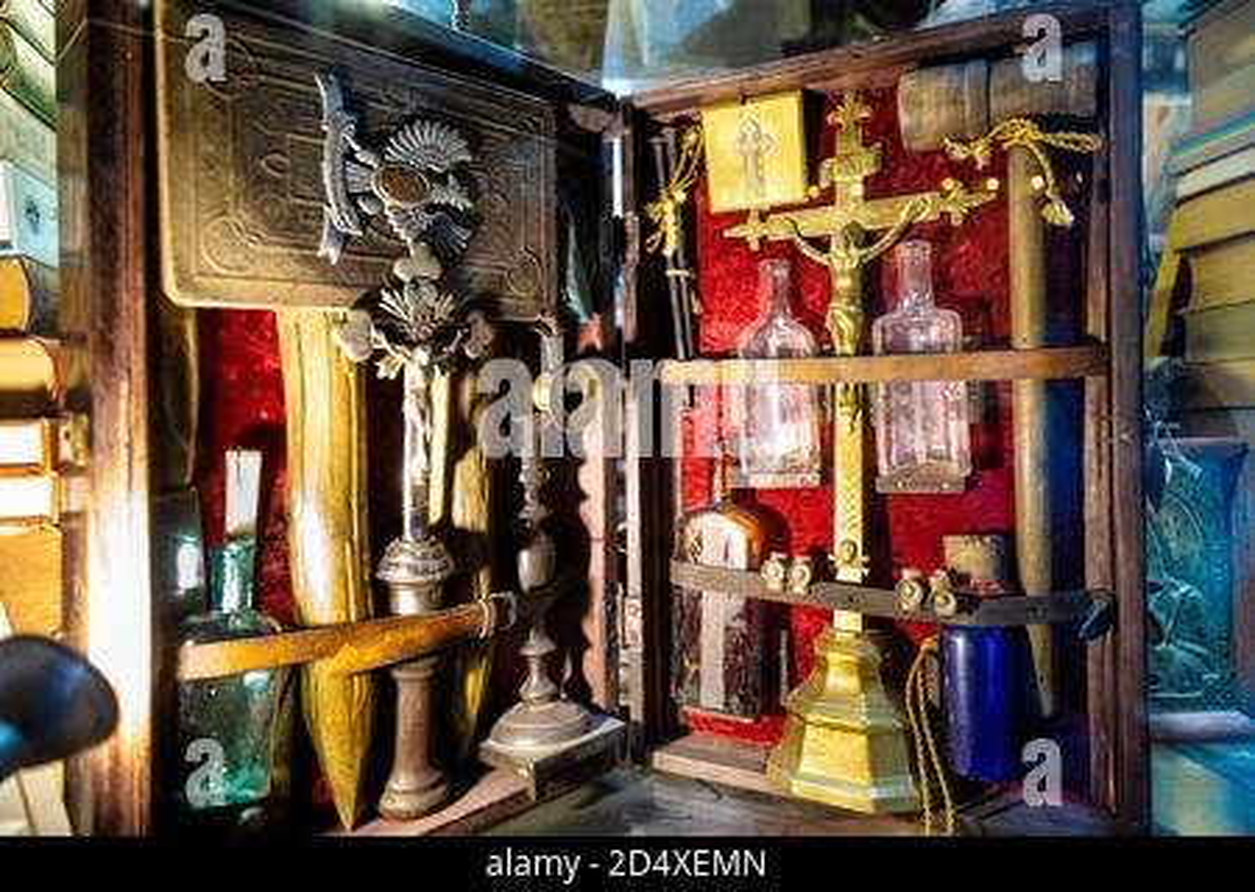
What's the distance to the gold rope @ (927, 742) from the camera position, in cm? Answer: 53.3 cm.
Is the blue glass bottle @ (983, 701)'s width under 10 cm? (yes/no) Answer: Yes.
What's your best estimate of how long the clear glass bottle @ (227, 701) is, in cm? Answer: 13.4 cm.
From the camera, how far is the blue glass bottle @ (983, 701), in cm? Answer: 51.9 cm.
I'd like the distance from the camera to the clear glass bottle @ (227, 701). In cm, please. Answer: 47.1 cm.
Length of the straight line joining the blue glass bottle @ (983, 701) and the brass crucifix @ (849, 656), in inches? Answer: 3.0 in.
